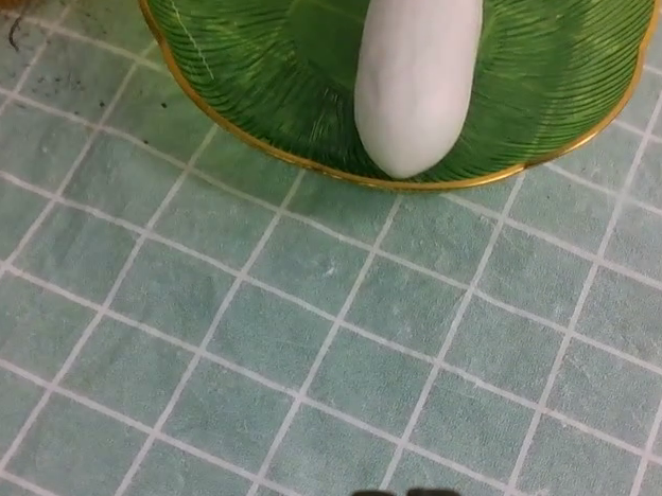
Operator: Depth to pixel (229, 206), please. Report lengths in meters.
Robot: Close to 0.450 meters.
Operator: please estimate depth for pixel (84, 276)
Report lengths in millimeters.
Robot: Pixel (84, 276) sits about 431 millimeters away.
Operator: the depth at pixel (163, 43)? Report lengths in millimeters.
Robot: It's about 445 millimeters away.
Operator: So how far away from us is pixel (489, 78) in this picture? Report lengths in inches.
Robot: Roughly 19.1 inches.
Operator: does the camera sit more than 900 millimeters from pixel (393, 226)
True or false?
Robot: false
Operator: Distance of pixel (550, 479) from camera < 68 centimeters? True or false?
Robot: true
